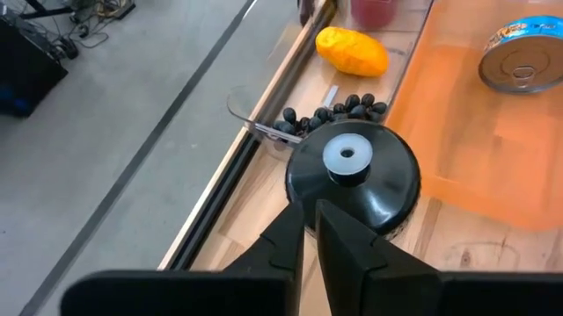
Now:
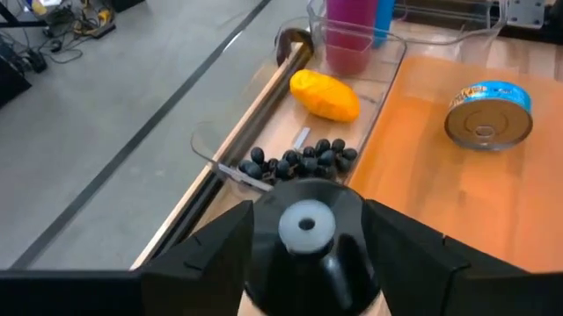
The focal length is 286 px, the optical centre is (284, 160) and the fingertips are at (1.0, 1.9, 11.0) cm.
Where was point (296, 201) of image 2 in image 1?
[337, 135]
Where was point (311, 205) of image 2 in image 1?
[350, 137]
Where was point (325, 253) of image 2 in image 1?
[363, 179]
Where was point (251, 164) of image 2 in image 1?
[284, 123]
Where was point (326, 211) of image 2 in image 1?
[364, 141]
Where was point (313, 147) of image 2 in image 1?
[343, 104]
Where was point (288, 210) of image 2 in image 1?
[331, 142]
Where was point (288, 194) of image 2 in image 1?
[328, 134]
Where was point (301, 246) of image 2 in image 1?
[343, 170]
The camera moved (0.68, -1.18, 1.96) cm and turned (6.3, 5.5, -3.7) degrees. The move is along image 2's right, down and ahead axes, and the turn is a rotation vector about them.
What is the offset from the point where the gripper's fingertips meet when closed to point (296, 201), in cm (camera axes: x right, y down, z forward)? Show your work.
In image 1: (337, 135)
Lens distortion: small
With the camera's turn undone = (337, 135) rotated by (-6.3, -5.5, 3.7) degrees = (309, 169)
Parallax in y = 169 - 201 = -32 px
Pixels from centre = 169 - 160 = 9 px
Depth = (focal length * move down - pixels from centre * move ahead) / parallax = (286 * (-1.18) - 9 * 1.96) / (-32) = (-337.48 - 17.64) / (-32) = -355.12 / (-32) = 11.1 cm
Right of the camera = (x - centre x) * depth / focal length = (296 - 284) * 11.1 / 286 = 0.5 cm
Down from the camera = (y - centre y) * depth / focal length = (201 - 160) * 11.1 / 286 = 1.6 cm
Offset = (right, down, depth) - fingertips = (0.5, 1.6, 11.1) - (1.0, 1.9, 11.0) = (-0.5, -0.3, 0.1) cm
Between the fingers? yes
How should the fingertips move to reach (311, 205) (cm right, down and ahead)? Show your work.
In image 1: (350, 137)
Lens distortion: small
With the camera's turn undone = (350, 137) rotated by (-6.3, -5.5, 3.7) degrees = (322, 172)
Parallax in y = 172 - 205 = -33 px
Pixels from centre = 172 - 160 = 12 px
Depth = (focal length * move down - pixels from centre * move ahead) / parallax = (286 * (-1.18) - 12 * 1.96) / (-33) = (-337.48 - 23.52) / (-33) = -361 / (-33) = 10.9 cm
Right of the camera = (x - centre x) * depth / focal length = (311 - 284) * 10.9 / 286 = 1.0 cm
Down from the camera = (y - centre y) * depth / focal length = (205 - 160) * 10.9 / 286 = 1.7 cm
Offset = (right, down, depth) - fingertips = (1.0, 1.7, 10.9) - (1.0, 1.9, 11.0) = (0.0, -0.2, -0.1) cm
Between the fingers? yes
